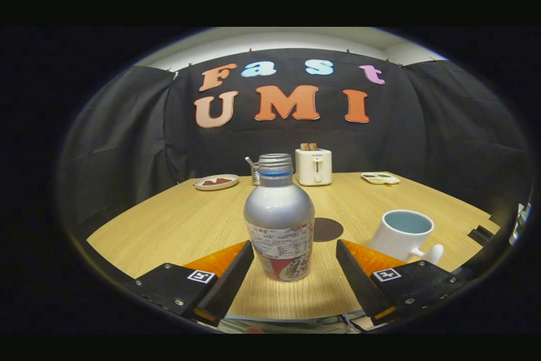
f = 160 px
Applying a synthetic depth-of-field filter focused right near the lens, which would lose more detail, the toaster at (313, 166) or the bottle at (279, 220)?
The toaster.

Which of the cup at (406, 236) or the toaster at (313, 166) could the wrist camera touch with a shorter straight move?
The cup.

With pixel columns counted from the left edge, is the cup at (406, 236)'s column minus the centre column negative or positive?
Positive.

If a curtain were drawn across the photo starting from the right edge, would the cup at (406, 236) be hidden before the centre is?
Yes.

Cutting the print down the middle and keeping only the right piece, would you still have most of the tray at (380, 177)?
Yes.

